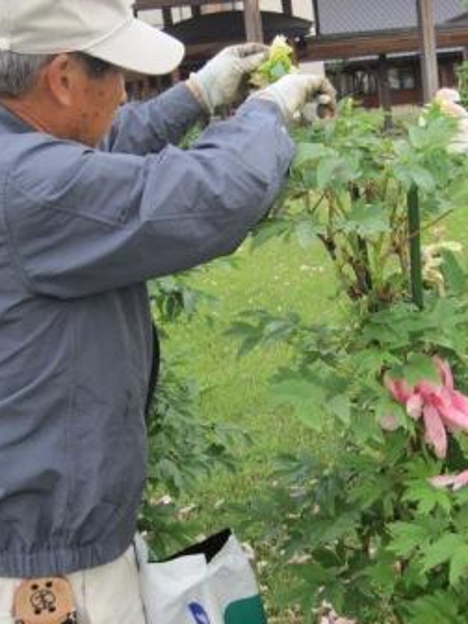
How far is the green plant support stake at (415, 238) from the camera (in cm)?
194.5
